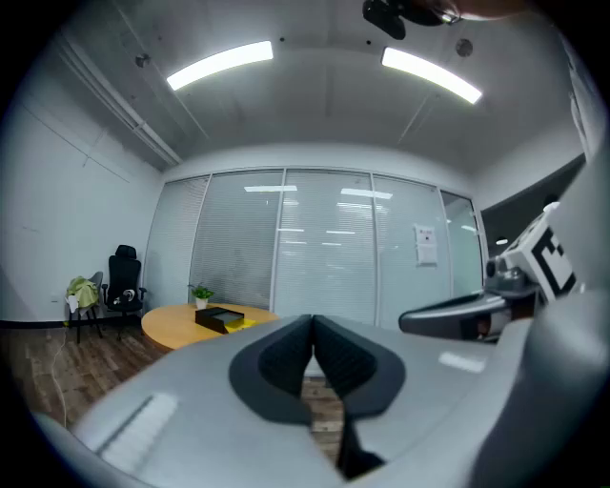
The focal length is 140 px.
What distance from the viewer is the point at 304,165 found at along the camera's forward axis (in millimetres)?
1749

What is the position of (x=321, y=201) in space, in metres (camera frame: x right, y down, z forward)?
(0.174, -0.495, 1.655)

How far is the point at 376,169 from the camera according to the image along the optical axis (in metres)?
1.747

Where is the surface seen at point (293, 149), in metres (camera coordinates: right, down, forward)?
(-0.198, -1.344, 1.829)

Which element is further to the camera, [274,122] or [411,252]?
[274,122]

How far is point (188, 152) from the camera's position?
6.370 feet

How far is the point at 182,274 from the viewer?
1497 mm

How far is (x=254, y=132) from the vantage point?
1934 mm

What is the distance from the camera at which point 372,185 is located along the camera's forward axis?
5.539 ft

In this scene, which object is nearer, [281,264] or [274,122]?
[281,264]

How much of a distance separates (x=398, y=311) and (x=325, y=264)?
3.328ft

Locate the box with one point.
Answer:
(218, 317)

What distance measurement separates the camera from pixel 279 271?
149.5cm

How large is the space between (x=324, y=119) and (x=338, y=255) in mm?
2249

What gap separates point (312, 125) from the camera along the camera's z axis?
1.929m

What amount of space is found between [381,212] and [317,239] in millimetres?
860

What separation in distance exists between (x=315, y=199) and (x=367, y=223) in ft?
2.183

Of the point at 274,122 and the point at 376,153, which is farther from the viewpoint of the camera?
the point at 274,122
